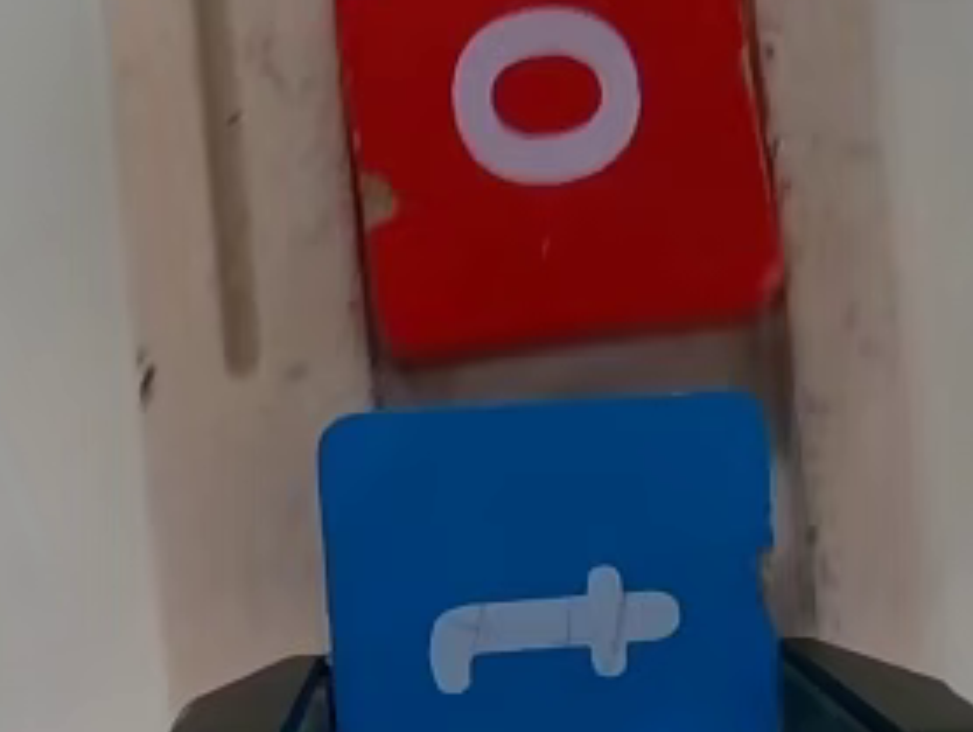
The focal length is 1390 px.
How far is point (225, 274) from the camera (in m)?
0.110
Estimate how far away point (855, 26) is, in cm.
11.2
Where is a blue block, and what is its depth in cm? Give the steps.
Location: (554, 642)
Edges: (334, 640), (763, 610)
Size in the image = √((763 − 334)² + (640 − 610)²) = 430 px
True size ≈ 2.9 cm
Depth = focal length × true size ÷ size in the image = 1390 × 2.9 ÷ 430 = 9.4 cm
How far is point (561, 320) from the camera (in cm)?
10.6
